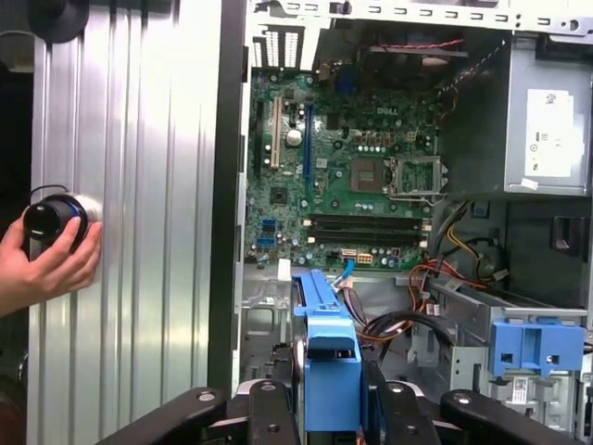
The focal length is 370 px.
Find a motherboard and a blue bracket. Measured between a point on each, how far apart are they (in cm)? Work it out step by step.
Motherboard: pixel (345, 173), depth ≈ 46.8 cm
Blue bracket: pixel (332, 361), depth ≈ 13.6 cm
Difference in the image plane ≈ 12.7 cm
Depth difference = 46.8 - 13.6 = 33.2 cm
Total distance = √(difference in the image plane² + depth difference²) = √(12.7² + 33.2²) = 35.5 cm
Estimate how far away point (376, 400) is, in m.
0.110
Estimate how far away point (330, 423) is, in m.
0.133
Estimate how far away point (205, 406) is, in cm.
10.2
